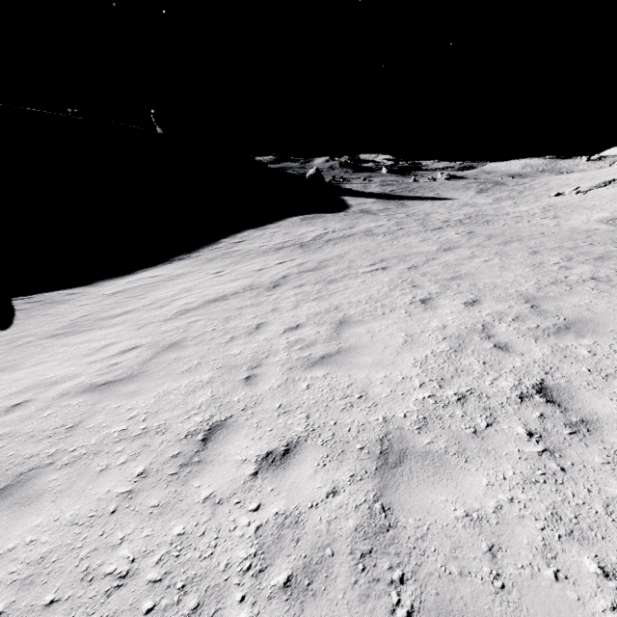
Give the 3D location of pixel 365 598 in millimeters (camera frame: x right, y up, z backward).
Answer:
(376, -1900, -2023)

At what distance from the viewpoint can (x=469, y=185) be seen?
51438mm

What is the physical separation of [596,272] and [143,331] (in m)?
12.4

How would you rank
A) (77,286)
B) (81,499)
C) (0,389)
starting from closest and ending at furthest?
1. (81,499)
2. (0,389)
3. (77,286)

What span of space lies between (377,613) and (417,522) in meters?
0.71

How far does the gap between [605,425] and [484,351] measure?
1.86 m

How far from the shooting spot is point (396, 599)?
2.00m

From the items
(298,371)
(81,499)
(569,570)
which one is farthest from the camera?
(298,371)

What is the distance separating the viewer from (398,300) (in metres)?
8.04

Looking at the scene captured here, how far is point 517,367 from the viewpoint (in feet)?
14.3

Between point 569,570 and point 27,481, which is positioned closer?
point 569,570

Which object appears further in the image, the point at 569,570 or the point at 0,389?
the point at 0,389

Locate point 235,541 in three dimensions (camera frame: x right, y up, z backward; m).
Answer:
(-0.60, -1.91, -2.53)

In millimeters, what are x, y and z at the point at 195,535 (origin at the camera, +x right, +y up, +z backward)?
(-965, -1935, -2629)

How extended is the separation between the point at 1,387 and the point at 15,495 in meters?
4.63

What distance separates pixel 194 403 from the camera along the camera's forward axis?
4.67 m

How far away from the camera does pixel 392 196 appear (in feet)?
165

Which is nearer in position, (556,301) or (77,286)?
(556,301)

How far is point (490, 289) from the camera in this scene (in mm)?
7793

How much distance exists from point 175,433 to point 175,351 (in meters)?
3.37

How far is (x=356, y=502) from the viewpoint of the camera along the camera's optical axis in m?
2.69

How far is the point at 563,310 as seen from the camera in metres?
6.05

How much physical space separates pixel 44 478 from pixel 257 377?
2.86 m
